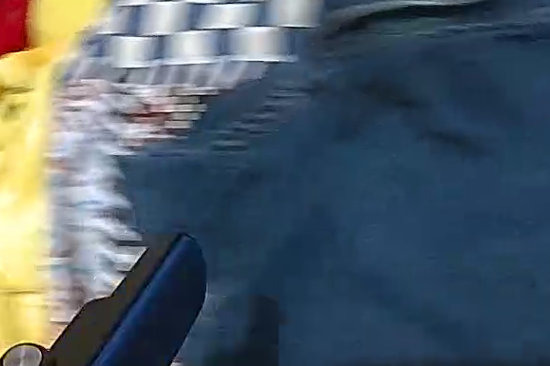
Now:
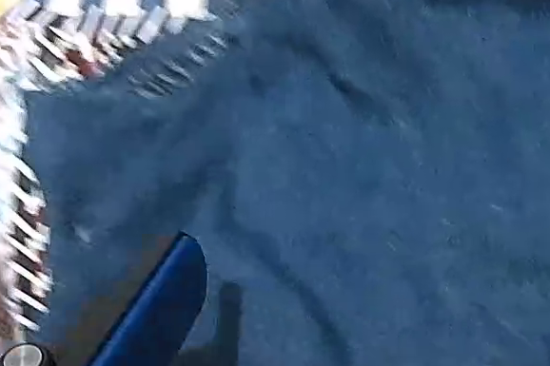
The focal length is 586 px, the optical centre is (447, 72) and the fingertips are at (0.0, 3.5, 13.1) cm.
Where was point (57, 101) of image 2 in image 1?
[147, 169]
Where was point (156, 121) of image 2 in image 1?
[248, 175]
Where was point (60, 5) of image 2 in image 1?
[123, 58]
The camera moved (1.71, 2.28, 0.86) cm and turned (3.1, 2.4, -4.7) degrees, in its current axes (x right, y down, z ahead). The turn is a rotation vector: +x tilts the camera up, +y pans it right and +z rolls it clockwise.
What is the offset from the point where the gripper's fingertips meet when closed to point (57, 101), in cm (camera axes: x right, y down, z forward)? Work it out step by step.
Same point in image 1: (147, 169)
Lens distortion: large, but it has little effect on this depth
Corrected for the turn = (147, 169) rotated by (-3.1, -2.4, 4.7) degrees = (104, 178)
Shift in y = 178 - 101 = 77 px
Pixels from centre = 178 - 72 = 106 px
Depth = (focal length · move down - pixels from centre · move ahead) / shift = (586 · 2.28 - 106 · 0.86) / 77 = (1336.08 - 91.16) / 77 = 1244.92 / 77 = 16.2 cm
Right of the camera ≈ -12.9 cm
Down from the camera ≈ 1.0 cm
From the fingertips = (right, down, depth) - fingertips = (-12.9, 1.0, 16.2) - (0.0, 3.5, 13.1) = (-12.9, -2.5, 3.1) cm
Would closing now pinch that exact spot? no
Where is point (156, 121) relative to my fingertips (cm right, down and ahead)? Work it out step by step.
Same point in image 1: (248, 175)
Lens distortion: large, but it has little effect on this depth
Corrected for the turn = (248, 175) rotated by (-3.1, -2.4, 4.7) degrees = (209, 192)
Shift in y = 192 - 121 = 71 px
Pixels from centre = 192 - 72 = 120 px
Depth = (focal length · move down - pixels from centre · move ahead) / shift = (586 · 2.28 - 120 · 0.86) / 71 = (1336.08 - 103.2) / 71 = 1232.88 / 71 = 17.4 cm
Right of the camera ≈ -9.5 cm
Down from the camera ≈ 1.6 cm
From the fingertips = (right, down, depth) - fingertips = (-9.5, 1.6, 17.4) - (0.0, 3.5, 13.1) = (-9.5, -1.9, 4.3) cm
Would closing now pinch that exact spot? no
